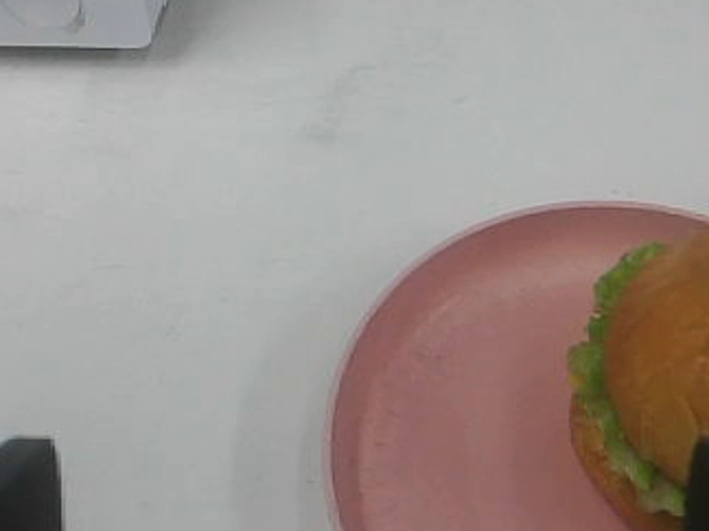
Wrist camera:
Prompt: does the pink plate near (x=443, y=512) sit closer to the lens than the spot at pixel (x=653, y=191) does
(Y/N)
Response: Y.

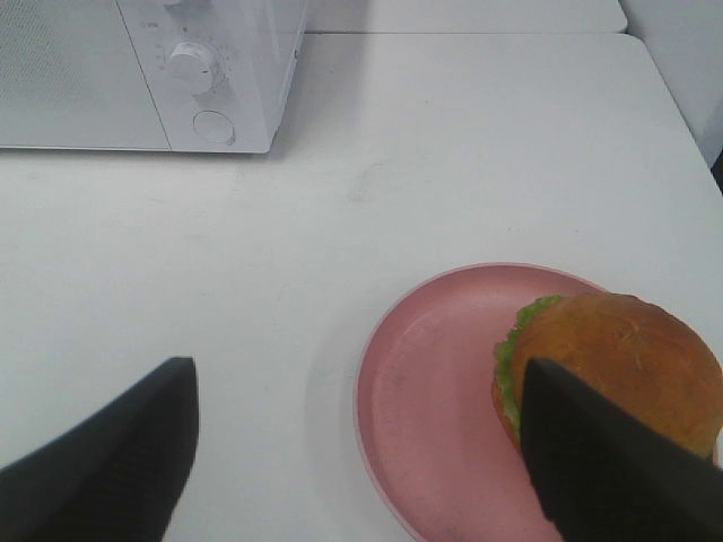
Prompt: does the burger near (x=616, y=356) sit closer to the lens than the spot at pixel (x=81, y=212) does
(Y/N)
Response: Y.

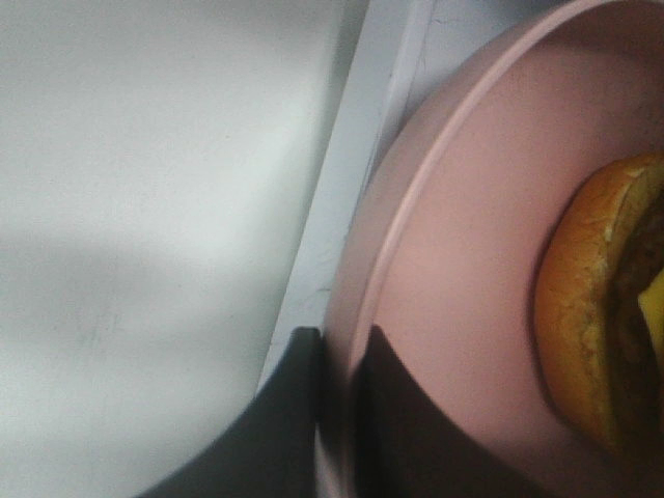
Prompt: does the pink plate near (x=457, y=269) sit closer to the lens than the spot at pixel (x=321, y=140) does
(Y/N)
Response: Y.

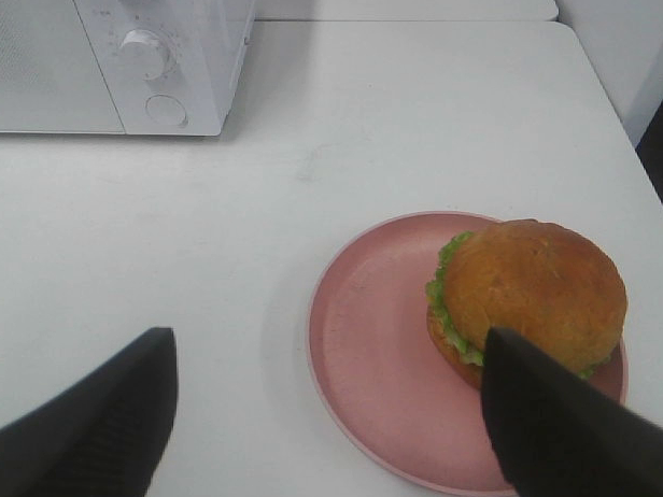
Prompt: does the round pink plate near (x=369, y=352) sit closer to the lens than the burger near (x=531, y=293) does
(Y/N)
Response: N.

